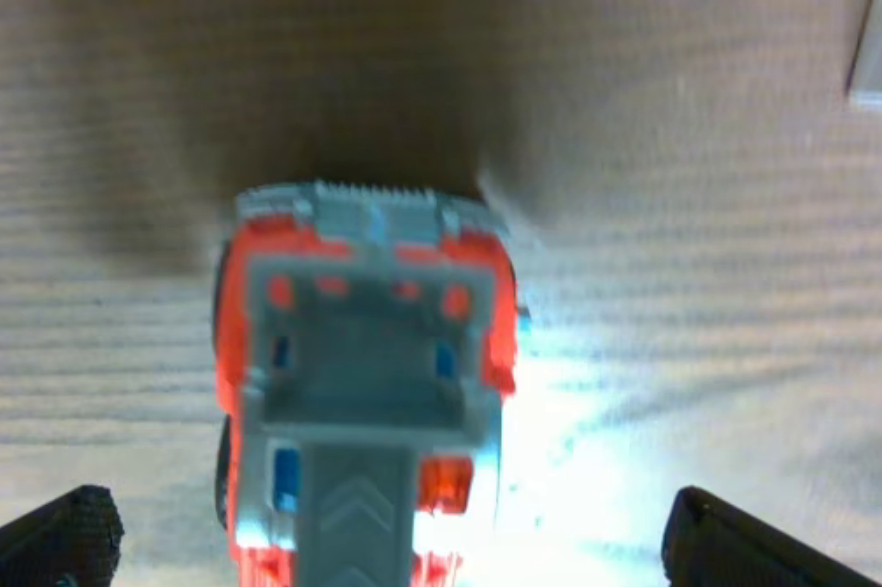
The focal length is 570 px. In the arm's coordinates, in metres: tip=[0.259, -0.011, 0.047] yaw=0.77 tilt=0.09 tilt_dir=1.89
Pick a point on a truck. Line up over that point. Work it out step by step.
Truck: at (365, 386)
Where the gripper would land: (375, 518)
Gap right in the image: about -0.001 m
Gap up in the image: about 0.022 m
Image right, in the arm's axes = (cos(yaw), sin(yaw)) = (cos(0.77), sin(0.77)) = (0.718, 0.696)
Image up, in the arm's axes = (-sin(yaw), cos(yaw)) = (-0.696, 0.718)
Move = gap right * image right + gap up * image up = -0.001 * (0.718, 0.696) + 0.022 * (-0.696, 0.718) = (-0.016, 0.015) m
Target = tip + move = (0.259, -0.011) + (-0.016, 0.015) = (0.243, 0.004) m
Length of the move = sqrt((-0.016)^2 + 0.015^2) = 0.022 m
Lined up already (within 0.02 m)? 0.022 >= 0.02, so no
